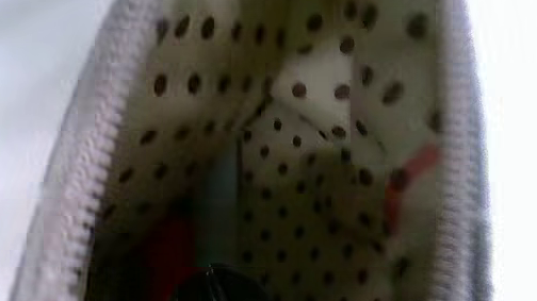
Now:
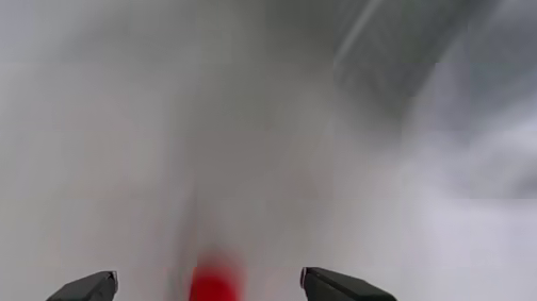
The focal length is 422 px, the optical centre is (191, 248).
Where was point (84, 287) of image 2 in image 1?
on the gripper
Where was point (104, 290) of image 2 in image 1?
on the gripper
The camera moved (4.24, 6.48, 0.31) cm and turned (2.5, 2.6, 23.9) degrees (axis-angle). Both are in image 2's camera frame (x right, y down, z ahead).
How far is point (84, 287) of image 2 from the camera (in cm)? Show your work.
Same point in image 1: it moves with the camera, so can't triangulate
Estimated depth ≈ 8.2 cm
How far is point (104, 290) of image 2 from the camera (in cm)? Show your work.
Same point in image 1: it moves with the camera, so can't triangulate
Estimated depth ≈ 9.0 cm
